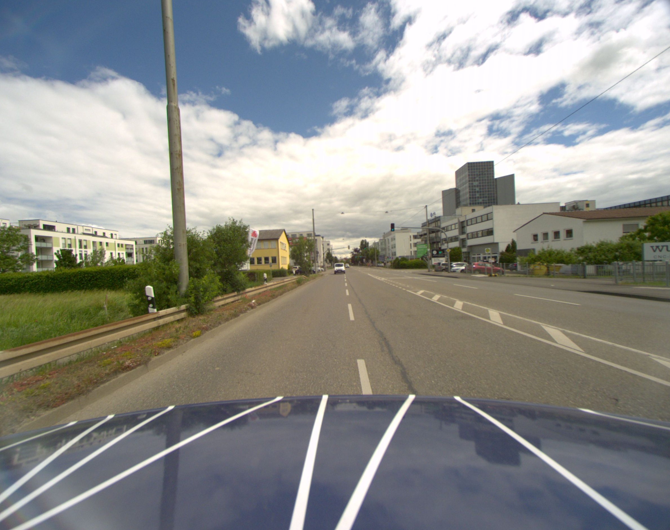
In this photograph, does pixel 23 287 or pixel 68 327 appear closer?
pixel 68 327

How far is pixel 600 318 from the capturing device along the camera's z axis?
726 cm

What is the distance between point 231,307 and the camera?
8.62 meters

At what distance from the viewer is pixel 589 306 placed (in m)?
9.14

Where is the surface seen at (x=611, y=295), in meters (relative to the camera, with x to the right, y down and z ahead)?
(11.27, 1.25, 10.92)

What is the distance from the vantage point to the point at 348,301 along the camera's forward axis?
11462mm

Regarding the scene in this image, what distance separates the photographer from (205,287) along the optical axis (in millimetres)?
6800

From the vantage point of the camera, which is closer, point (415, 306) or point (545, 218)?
point (415, 306)

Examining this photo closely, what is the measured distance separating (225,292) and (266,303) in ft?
6.30

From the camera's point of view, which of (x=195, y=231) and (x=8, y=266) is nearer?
(x=195, y=231)

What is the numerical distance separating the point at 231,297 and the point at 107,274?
34769 mm

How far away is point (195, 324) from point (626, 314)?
39.8ft

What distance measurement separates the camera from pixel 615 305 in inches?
364

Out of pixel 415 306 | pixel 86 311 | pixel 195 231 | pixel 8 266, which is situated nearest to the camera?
pixel 195 231

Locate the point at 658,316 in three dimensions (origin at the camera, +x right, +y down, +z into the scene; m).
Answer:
(9.05, 1.43, 7.54)

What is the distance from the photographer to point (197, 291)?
6453mm

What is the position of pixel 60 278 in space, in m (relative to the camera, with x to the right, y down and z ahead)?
(-35.72, 1.82, 31.94)

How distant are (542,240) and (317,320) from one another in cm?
4350

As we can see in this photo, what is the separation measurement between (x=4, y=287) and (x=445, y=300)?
172ft

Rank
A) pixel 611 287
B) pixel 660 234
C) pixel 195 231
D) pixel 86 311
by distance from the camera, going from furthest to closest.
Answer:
pixel 660 234 → pixel 611 287 → pixel 86 311 → pixel 195 231

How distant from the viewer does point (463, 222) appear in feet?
238

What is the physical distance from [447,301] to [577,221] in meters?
34.8

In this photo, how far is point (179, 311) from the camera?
595 centimetres
